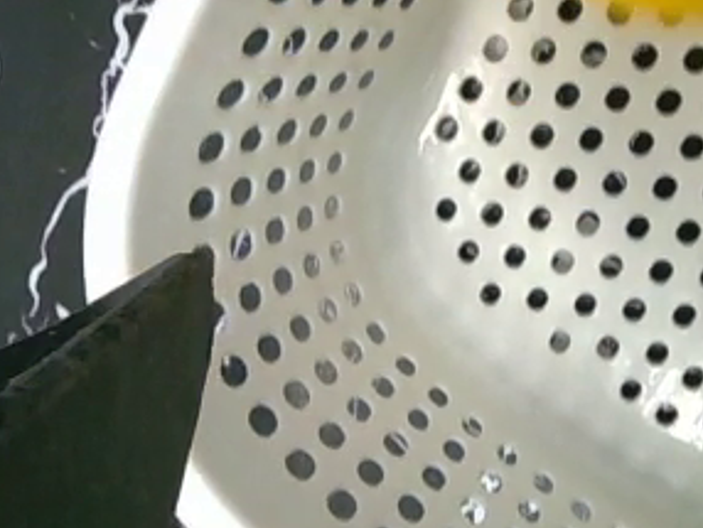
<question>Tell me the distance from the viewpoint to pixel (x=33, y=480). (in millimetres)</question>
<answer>99mm.</answer>
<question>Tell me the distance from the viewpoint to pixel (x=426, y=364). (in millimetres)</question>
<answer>246mm.</answer>
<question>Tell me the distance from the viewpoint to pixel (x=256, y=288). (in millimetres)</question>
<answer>216mm.</answer>
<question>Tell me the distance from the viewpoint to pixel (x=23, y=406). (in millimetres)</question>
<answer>97mm.</answer>
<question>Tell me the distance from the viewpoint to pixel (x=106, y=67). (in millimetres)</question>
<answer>279mm.</answer>
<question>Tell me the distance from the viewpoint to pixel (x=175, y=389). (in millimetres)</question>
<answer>139mm.</answer>
